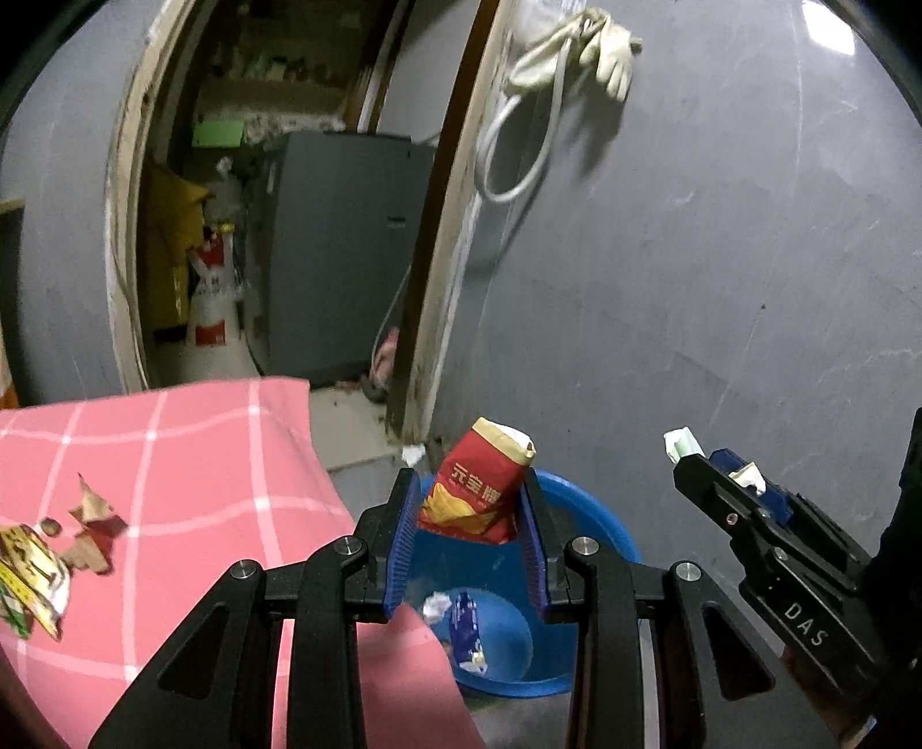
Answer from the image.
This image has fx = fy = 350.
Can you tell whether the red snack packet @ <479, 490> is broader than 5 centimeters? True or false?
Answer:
False.
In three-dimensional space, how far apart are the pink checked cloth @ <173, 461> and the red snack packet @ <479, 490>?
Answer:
About 25.0 centimeters.
